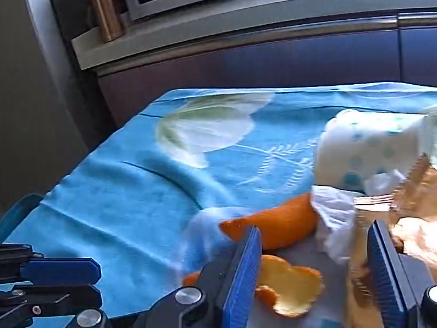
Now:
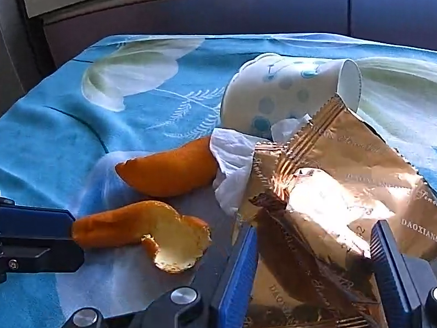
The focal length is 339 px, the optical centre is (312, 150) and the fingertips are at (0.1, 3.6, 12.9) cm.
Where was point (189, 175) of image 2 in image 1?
[294, 230]
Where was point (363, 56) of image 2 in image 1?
[429, 104]
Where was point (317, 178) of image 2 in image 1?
[415, 226]
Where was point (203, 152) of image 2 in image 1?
[305, 208]
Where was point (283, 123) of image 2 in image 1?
[374, 178]
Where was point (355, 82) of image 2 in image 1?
[429, 134]
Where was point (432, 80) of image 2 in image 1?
out of view
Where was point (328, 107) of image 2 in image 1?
[419, 165]
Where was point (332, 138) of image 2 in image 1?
[425, 192]
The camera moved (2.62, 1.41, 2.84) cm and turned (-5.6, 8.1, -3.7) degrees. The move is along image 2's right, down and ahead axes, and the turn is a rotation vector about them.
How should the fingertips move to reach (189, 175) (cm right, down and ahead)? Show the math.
Match in image 1: (294, 230)
Lens distortion: too large to triangulate
Depth ≈ 18.7 cm
Right of the camera ≈ -7.2 cm
Down from the camera ≈ 1.5 cm
From the fingertips = (right, down, depth) - fingertips = (-7.2, 1.5, 18.7) - (0.1, 3.6, 12.9) = (-7.3, -2.1, 5.8) cm
Between the fingers? no
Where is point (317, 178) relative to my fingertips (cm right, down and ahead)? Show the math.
Match in image 1: (415, 226)
Lens distortion: too large to triangulate
Depth ≈ 14.1 cm
Right of the camera = (x - centre x) · depth / focal length = (317 - 312) · 14.1 / 339 = 0.2 cm
Down from the camera = (y - centre y) · depth / focal length = (178 - 150) · 14.1 / 339 = 1.2 cm
From the fingertips = (right, down, depth) - fingertips = (0.2, 1.2, 14.1) - (0.1, 3.6, 12.9) = (0.1, -2.4, 1.2) cm
Between the fingers? no
